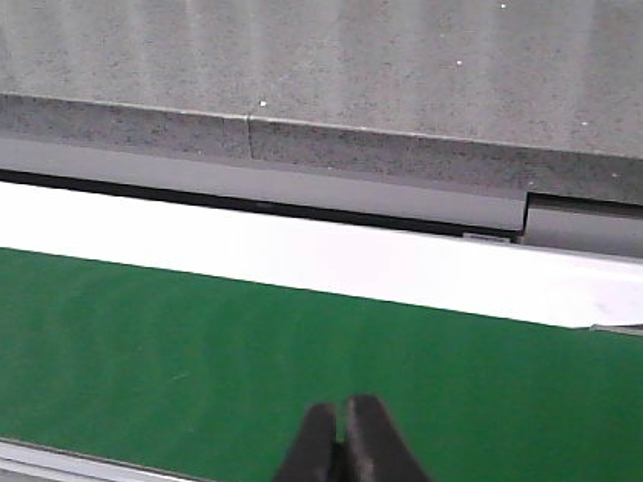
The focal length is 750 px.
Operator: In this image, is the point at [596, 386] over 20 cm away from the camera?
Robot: Yes.
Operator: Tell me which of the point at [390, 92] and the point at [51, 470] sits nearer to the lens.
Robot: The point at [51, 470].
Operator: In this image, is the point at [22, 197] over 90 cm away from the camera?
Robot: No.
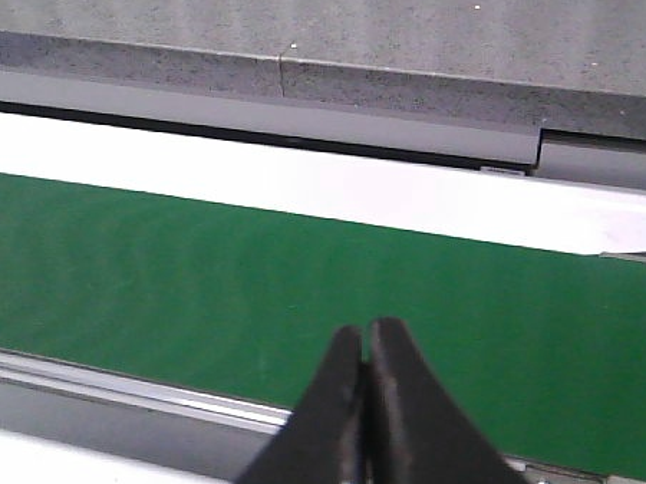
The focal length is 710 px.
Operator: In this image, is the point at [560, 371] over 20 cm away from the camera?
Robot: Yes.
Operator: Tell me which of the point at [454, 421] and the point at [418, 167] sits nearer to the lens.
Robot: The point at [454, 421].
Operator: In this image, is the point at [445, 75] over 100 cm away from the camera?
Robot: No.
